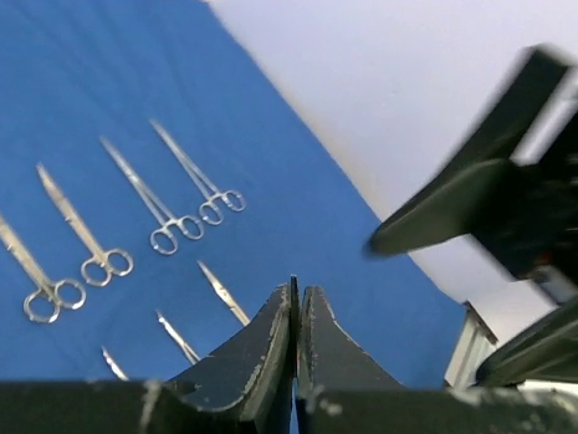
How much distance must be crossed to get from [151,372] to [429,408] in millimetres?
451

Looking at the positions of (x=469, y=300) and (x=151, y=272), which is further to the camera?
(x=469, y=300)

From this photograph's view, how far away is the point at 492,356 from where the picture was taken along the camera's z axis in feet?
0.551

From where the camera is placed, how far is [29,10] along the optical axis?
602 millimetres

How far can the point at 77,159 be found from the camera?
0.525m

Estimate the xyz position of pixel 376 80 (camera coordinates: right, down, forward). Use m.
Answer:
(0.146, -0.228, 0.819)

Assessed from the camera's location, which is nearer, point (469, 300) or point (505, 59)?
point (505, 59)

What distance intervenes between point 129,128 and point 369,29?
1.392 feet

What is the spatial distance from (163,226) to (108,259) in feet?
0.259

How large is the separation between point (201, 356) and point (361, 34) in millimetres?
579

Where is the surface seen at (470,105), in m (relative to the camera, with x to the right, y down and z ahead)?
(0.286, -0.176, 0.759)

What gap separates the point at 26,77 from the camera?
1.788 feet

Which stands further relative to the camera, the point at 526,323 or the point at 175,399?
the point at 526,323

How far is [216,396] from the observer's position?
0.225ft

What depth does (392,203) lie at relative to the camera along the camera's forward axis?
2.896 ft

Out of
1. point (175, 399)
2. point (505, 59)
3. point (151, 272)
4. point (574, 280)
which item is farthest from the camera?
point (505, 59)

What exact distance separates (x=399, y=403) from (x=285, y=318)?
0.081m

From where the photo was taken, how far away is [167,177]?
23.26 inches

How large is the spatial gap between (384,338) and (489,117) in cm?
50.6

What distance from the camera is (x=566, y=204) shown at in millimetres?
215

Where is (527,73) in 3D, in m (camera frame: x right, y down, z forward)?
(0.106, -0.064, 0.213)

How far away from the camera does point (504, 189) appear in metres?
0.238

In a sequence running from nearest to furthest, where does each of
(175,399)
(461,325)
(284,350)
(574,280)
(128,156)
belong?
(175,399), (284,350), (574,280), (128,156), (461,325)
